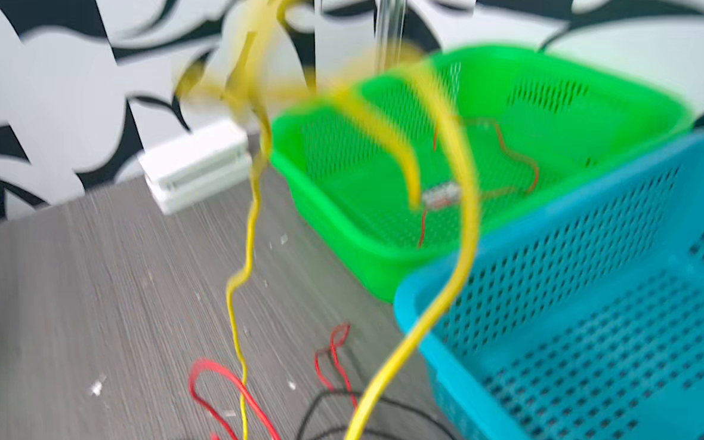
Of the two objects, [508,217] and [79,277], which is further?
[79,277]

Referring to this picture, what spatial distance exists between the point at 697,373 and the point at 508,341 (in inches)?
5.08

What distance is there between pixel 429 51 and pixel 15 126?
646 millimetres

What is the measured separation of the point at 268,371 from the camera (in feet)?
1.096

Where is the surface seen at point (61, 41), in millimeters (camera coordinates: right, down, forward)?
(-376, -218, 476)

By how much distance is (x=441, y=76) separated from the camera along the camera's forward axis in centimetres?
58.1

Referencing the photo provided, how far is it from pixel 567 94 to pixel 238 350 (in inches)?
18.33

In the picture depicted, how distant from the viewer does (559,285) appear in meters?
0.375

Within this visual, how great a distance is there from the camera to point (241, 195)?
0.516 meters

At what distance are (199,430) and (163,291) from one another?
157 mm

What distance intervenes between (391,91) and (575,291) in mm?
290

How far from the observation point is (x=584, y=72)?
1.750 ft

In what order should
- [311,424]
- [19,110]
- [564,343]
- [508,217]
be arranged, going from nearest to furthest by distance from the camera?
[311,424] < [508,217] < [564,343] < [19,110]

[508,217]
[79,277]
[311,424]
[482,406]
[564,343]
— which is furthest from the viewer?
[79,277]

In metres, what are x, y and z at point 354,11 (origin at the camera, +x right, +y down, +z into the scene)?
(-0.007, -0.322, 0.728)

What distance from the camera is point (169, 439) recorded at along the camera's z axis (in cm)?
28.3

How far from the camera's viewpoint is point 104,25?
1.643 ft

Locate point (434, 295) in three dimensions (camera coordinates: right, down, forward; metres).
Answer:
(0.052, 0.049, 0.285)

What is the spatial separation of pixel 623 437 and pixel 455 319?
0.132 meters

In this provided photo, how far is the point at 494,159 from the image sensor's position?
570mm

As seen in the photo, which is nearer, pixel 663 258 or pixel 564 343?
pixel 564 343

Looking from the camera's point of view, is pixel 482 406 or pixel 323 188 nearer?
pixel 482 406

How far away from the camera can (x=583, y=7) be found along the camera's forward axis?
1.818ft
